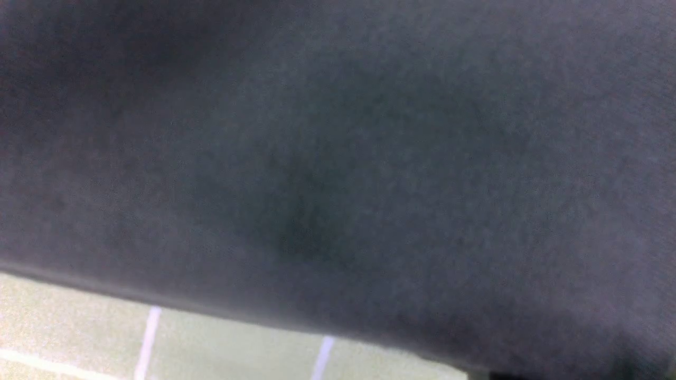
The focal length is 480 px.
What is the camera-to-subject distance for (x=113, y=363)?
0.442 ft

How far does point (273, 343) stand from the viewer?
13.1 centimetres

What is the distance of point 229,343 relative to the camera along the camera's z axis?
0.132 metres

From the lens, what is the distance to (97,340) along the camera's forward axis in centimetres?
13.3

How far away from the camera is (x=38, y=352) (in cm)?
13.5

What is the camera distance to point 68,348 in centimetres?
13.4

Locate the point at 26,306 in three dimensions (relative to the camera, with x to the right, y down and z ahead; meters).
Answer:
(-0.088, 0.030, 0.131)

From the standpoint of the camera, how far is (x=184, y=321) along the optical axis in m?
0.131

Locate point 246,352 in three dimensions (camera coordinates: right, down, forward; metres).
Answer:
(-0.028, 0.042, 0.132)

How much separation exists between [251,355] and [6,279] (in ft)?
0.226

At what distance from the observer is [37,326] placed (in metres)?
0.133

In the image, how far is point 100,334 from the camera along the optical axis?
133mm

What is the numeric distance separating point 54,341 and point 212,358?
0.044m

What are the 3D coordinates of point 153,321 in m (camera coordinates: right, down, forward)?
(-0.053, 0.033, 0.131)
